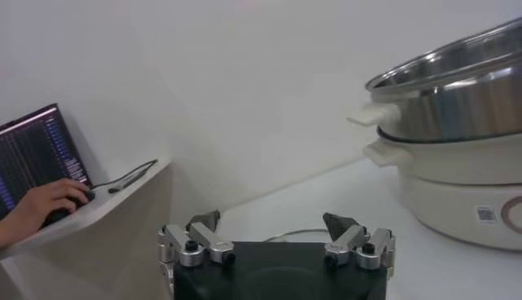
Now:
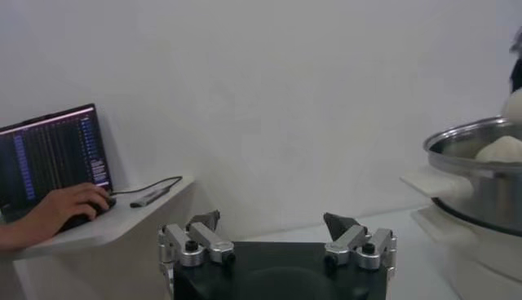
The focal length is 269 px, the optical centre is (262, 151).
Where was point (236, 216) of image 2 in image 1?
[216, 189]
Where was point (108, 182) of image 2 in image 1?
[86, 178]
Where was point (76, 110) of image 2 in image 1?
[38, 113]
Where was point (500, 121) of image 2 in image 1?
[430, 57]
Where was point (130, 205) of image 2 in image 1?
[108, 191]
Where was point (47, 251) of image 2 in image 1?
[33, 244]
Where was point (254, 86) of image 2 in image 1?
[211, 61]
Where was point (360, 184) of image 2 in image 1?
[327, 139]
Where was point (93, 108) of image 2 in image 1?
[56, 107]
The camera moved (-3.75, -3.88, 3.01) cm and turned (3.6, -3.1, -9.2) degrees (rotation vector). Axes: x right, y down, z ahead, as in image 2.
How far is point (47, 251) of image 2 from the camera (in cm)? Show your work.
Match in image 1: (33, 244)
Lens distortion: small
With the camera's turn undone = (33, 244) rotated by (-3.6, 3.1, 9.2) degrees = (40, 223)
Parallax in y = 223 - 251 = -28 px
Pixels from centre = 223 - 151 = 72 px
Depth = (focal length * move down - pixels from centre * move ahead) / parallax = (269 * (-3.88) - 72 * 3.01) / (-28) = (-1043.72 - 216.72) / (-28) = -1260.44 / (-28) = 45.0 cm
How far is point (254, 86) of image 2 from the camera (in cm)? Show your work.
Match in image 1: (211, 61)
Lens distortion: small
With the camera's turn undone = (211, 61) rotated by (-3.6, 3.1, 9.2) degrees = (240, 74)
Parallax in x = 240 - 254 = -14 px
Pixels from centre = 240 - 262 = -22 px
Depth = (focal length * move right - pixels from centre * move ahead) / parallax = (269 * (-3.75) - (-22) * 3.01) / (-14) = (-1008.75 - (-66.22)) / (-14) = -942.53 / (-14) = 67.3 cm
